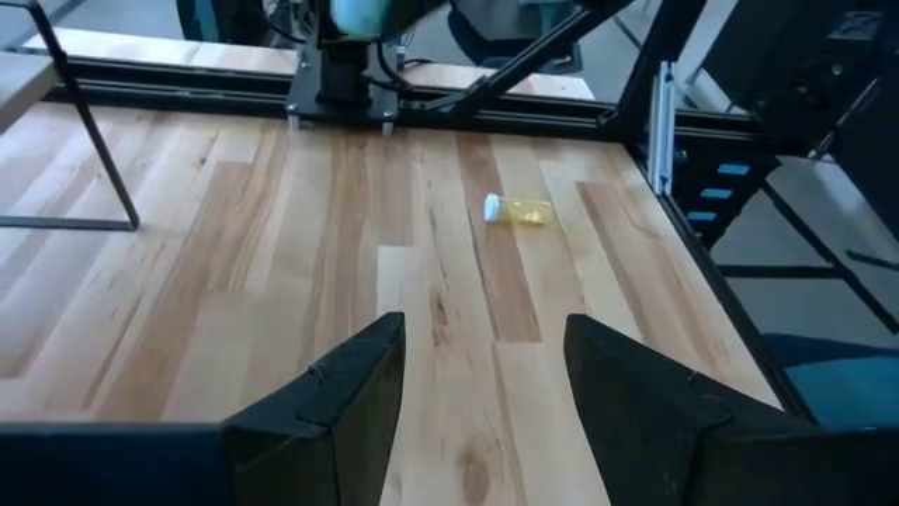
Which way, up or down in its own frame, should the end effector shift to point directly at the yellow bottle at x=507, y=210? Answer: Down.
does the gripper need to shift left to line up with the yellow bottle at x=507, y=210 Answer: No.
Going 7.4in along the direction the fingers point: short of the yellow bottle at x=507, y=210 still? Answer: Yes.
